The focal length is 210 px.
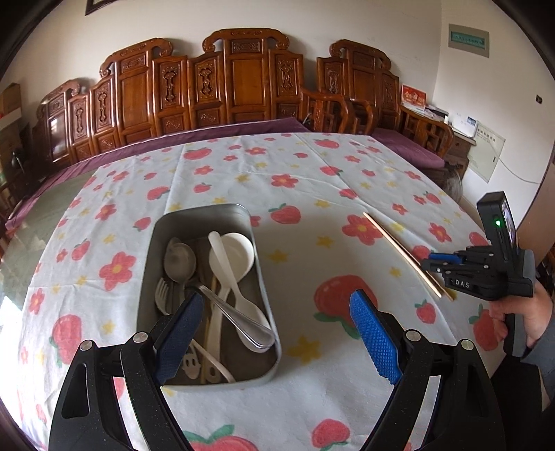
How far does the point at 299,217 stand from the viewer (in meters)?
0.34

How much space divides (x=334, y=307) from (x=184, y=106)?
1292 millimetres

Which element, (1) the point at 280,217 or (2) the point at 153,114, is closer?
(1) the point at 280,217

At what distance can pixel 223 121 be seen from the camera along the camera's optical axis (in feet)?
3.64

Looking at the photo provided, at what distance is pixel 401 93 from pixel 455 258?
168.6cm

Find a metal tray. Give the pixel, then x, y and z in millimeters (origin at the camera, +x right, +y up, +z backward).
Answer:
[152, 243], at (-144, -9, -217)

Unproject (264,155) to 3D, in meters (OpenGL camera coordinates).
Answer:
(-0.032, 0.204, -0.511)

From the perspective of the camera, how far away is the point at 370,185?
432 mm

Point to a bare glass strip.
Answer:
(41, 222)

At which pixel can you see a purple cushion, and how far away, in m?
(242, 128), 1.027 m

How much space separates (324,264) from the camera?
0.27m

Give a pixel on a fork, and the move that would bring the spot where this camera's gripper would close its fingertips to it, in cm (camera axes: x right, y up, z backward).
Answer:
(163, 295), offset (-13.2, -3.5, -8.6)

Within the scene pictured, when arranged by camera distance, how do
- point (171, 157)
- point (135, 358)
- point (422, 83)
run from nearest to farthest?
point (135, 358)
point (171, 157)
point (422, 83)

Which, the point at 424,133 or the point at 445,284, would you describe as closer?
the point at 445,284

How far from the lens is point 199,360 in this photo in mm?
176

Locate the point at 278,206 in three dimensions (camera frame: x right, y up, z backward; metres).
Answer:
(0.002, 0.049, -0.358)

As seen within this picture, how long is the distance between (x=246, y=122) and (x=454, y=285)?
126.1 centimetres

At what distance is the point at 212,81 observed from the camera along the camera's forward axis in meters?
0.96

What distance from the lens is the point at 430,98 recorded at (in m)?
1.28

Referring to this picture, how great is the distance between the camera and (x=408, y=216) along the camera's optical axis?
358mm

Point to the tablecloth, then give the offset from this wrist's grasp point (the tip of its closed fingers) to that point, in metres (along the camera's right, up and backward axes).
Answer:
(312, 180), offset (0.074, 0.150, -0.297)

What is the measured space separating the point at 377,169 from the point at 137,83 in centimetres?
137.3
